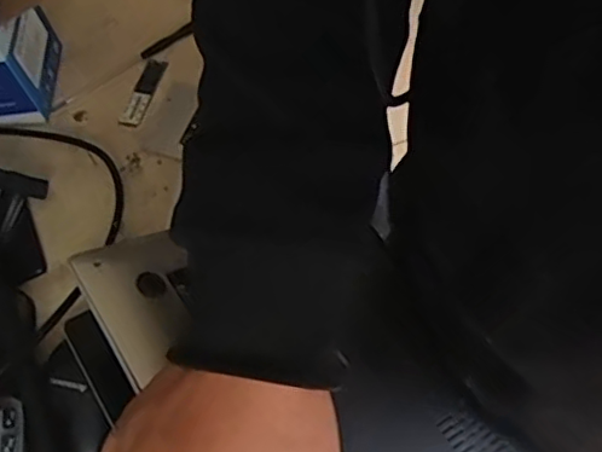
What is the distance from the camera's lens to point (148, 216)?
572 millimetres

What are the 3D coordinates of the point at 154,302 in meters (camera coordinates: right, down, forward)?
(-0.085, 0.044, 0.402)

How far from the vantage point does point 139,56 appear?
2.127 feet

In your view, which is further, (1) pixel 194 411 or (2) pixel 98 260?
(2) pixel 98 260

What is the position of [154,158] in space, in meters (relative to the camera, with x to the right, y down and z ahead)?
(-0.128, -0.058, 0.596)

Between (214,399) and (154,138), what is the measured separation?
0.35 m

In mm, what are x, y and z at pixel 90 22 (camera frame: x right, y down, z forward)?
(-204, -197, 655)

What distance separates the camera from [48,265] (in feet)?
1.82

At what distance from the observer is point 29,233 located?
0.56 m

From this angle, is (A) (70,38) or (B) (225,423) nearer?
(B) (225,423)

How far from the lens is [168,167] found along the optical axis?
1.939 ft

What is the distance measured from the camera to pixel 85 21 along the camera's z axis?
25.76 inches

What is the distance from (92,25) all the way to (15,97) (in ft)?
0.38

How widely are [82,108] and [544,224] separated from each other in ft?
1.52

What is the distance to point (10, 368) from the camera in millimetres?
464

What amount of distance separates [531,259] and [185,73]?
0.43 metres

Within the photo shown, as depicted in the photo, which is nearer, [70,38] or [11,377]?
[11,377]

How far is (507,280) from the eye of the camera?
0.29 metres

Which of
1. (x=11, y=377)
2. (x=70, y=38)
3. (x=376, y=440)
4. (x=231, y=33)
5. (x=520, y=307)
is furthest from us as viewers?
(x=70, y=38)

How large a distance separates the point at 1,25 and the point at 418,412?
0.41 meters

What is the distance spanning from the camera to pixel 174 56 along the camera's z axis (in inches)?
25.42

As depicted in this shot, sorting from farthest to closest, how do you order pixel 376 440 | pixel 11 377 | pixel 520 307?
pixel 11 377, pixel 376 440, pixel 520 307

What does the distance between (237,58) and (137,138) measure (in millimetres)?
321
